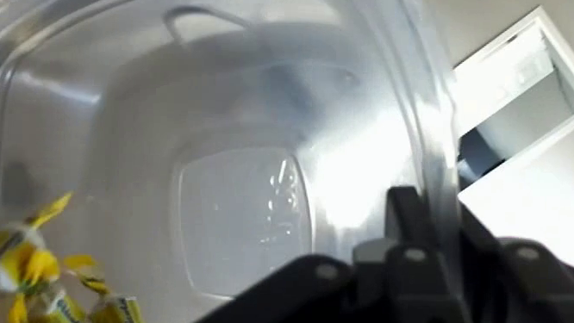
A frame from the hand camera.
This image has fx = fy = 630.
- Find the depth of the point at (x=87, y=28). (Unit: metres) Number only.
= 0.210
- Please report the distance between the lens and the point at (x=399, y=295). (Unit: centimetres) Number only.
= 10.8
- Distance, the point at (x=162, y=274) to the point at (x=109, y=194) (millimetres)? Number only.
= 33
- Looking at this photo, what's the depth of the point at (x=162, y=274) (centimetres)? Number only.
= 21.8
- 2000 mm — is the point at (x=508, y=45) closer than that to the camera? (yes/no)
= no
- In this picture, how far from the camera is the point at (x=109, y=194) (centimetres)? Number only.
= 22.0
